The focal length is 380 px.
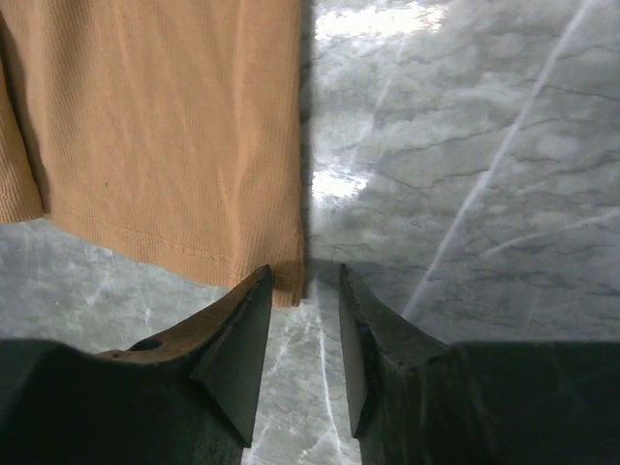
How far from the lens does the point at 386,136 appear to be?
125mm

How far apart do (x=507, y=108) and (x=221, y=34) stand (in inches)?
3.98

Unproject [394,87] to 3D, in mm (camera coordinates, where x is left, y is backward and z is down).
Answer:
(-24, -119, -45)

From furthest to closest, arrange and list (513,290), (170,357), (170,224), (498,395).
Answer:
(170,224) → (513,290) → (170,357) → (498,395)

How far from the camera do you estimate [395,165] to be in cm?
12.7

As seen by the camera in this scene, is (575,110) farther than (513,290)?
No

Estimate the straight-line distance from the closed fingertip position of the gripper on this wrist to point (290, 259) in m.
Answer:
0.01

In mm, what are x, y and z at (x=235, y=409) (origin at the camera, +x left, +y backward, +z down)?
(20, -91, 43)

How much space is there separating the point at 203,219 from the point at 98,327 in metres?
0.14

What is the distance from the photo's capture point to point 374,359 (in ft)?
0.23

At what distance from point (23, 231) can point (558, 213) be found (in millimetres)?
299

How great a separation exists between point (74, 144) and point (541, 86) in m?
0.21

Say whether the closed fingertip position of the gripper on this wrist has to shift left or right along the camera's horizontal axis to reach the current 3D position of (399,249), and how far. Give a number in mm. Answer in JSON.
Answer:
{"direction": "right", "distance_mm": 35}

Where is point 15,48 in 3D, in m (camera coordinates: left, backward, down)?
(0.150, -0.186, -0.090)

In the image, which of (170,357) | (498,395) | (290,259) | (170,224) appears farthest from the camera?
(170,224)

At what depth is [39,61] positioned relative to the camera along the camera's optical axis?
0.18 meters

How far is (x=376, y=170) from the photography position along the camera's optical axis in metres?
0.13

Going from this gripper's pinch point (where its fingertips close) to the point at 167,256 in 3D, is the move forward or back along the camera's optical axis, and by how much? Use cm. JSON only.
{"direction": "forward", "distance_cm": 4.3}

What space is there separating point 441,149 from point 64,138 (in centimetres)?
18.7

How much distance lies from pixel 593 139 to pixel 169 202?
16.5 centimetres

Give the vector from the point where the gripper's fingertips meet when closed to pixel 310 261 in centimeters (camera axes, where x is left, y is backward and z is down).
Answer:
(-0.2, -0.7, -0.6)

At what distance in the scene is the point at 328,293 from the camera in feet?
0.52

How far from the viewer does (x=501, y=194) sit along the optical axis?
11.6 cm

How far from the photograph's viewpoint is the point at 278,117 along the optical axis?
135mm

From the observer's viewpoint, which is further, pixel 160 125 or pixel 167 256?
pixel 167 256

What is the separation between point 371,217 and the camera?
0.452 ft

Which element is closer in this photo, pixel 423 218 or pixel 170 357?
pixel 170 357
